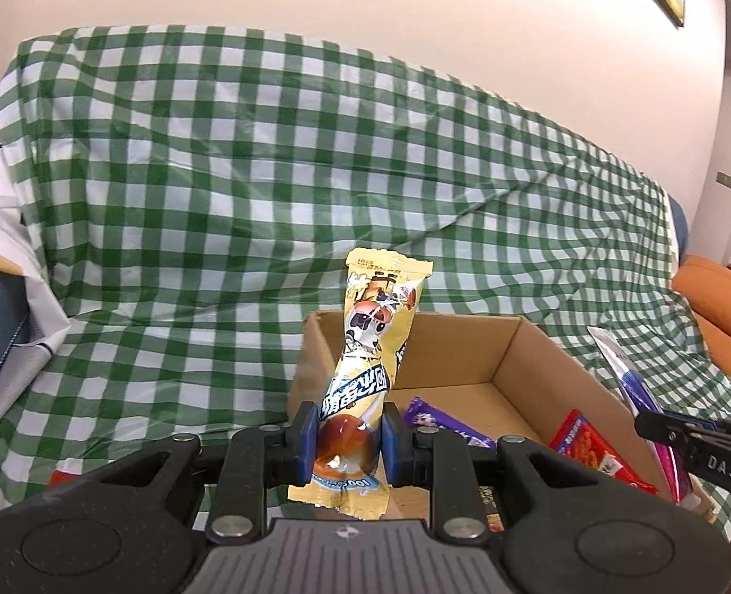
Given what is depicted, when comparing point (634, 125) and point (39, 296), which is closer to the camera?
point (39, 296)

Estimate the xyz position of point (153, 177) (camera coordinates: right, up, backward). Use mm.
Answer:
(-261, 152, -426)

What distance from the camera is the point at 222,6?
1.652 ft

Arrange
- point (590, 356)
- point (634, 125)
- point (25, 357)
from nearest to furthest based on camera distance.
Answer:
point (25, 357), point (590, 356), point (634, 125)

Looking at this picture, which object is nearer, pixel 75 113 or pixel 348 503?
pixel 348 503

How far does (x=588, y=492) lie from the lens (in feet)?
0.205

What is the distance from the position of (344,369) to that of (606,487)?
0.102m

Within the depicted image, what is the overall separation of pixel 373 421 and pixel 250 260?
0.427m

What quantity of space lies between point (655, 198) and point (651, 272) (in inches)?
9.72

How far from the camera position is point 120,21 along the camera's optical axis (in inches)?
17.58

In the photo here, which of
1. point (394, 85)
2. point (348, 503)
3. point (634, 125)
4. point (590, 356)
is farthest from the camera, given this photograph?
point (634, 125)

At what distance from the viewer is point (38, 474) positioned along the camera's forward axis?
23.0cm

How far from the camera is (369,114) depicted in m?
0.563

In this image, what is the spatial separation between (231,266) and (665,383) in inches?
35.34

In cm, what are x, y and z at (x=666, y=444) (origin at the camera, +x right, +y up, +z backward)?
(17.9, -8.3, -17.0)

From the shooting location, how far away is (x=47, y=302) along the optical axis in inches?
12.67

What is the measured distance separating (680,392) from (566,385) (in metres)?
0.556

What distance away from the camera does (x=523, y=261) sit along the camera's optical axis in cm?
72.1

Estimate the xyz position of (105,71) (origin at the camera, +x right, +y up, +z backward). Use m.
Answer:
(-0.353, 0.319, -0.391)

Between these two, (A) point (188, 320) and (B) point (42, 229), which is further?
(A) point (188, 320)

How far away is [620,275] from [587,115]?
1.466 ft

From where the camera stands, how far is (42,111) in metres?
0.325

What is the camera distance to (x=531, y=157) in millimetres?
716
